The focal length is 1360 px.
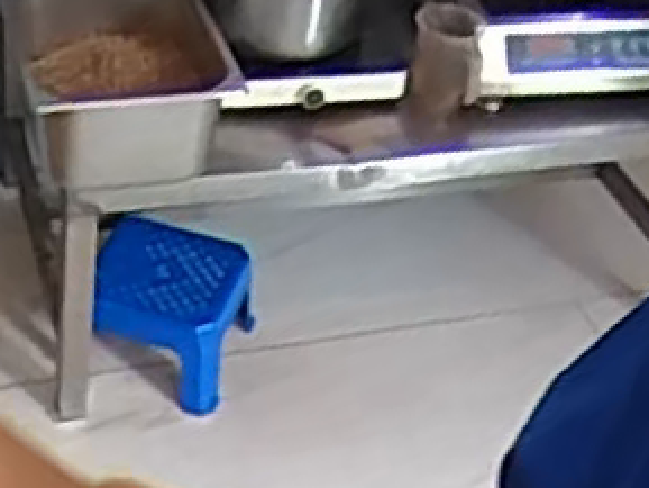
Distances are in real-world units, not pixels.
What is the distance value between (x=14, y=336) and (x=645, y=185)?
3.029 feet

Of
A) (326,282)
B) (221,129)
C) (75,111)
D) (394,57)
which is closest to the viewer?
(75,111)

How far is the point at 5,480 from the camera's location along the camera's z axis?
278 mm

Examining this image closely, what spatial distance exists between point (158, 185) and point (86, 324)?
0.845 ft

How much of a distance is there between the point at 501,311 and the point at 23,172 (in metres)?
0.799

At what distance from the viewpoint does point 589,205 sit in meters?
2.256

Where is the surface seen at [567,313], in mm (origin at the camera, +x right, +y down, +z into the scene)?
(376, 107, 2164)

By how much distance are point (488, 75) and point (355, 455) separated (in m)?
0.549

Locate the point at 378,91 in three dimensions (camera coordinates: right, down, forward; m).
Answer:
(0.073, -0.207, 1.853)

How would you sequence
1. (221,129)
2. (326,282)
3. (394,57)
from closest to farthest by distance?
(221,129), (394,57), (326,282)

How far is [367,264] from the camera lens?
2.127m

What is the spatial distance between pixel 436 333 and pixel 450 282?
0.359ft

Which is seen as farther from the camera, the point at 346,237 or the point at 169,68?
the point at 346,237

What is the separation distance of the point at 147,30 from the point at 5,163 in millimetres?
534

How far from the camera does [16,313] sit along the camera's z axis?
76.93 inches

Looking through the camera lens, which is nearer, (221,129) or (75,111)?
(75,111)

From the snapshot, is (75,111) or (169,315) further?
(169,315)

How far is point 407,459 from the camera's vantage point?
1.917 m

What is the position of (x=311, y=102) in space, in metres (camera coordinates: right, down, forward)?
(-0.018, -0.187, 1.796)

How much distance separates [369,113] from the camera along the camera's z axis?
1856 millimetres

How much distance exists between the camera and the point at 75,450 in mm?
1769

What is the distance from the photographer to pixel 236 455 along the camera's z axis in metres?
1.848

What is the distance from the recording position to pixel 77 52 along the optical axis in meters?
1.754
